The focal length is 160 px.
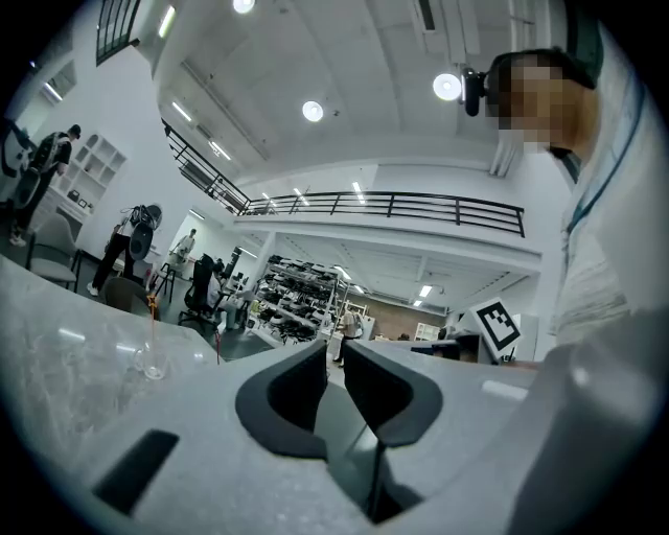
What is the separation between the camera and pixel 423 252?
2.507 meters

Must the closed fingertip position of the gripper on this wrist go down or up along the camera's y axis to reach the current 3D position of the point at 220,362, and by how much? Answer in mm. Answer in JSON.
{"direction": "down", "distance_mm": 353}

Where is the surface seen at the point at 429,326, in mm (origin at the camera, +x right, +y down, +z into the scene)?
(4260, 2855, 6251)

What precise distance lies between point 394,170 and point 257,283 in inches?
175.08

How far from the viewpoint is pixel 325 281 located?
112.10 inches

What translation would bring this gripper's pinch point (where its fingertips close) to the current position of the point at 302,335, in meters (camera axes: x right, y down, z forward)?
(-0.606, 1.287, 2.623)

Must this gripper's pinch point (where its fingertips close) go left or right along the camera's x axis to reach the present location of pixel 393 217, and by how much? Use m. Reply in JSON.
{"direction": "right", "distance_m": 1.057}

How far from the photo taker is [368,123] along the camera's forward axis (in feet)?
12.011

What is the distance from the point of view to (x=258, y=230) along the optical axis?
13.792 feet

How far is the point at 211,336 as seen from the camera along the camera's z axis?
1.952m

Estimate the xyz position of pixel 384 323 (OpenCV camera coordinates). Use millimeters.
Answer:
(2310, 2816, 6971)

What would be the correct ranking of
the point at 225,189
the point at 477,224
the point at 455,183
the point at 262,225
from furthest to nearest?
the point at 225,189
the point at 262,225
the point at 455,183
the point at 477,224

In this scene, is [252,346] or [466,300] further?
[466,300]

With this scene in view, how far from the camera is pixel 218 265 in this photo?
2.130m

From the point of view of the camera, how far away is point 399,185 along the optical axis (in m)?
3.333

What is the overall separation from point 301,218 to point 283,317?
2.218 meters

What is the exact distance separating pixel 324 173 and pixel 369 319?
21.936ft

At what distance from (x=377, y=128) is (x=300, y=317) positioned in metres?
5.429

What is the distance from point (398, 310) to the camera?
6.928m

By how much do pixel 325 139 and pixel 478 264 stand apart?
561.5 cm

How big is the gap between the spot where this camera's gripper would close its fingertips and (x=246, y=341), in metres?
3.186

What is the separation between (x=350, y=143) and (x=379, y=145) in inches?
37.78

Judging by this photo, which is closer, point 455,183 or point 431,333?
point 455,183

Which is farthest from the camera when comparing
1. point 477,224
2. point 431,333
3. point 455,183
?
point 431,333

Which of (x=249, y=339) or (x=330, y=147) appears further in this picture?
(x=330, y=147)

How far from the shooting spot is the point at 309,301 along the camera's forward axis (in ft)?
10.119

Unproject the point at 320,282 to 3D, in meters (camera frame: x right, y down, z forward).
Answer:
(-0.268, 0.349, 2.867)
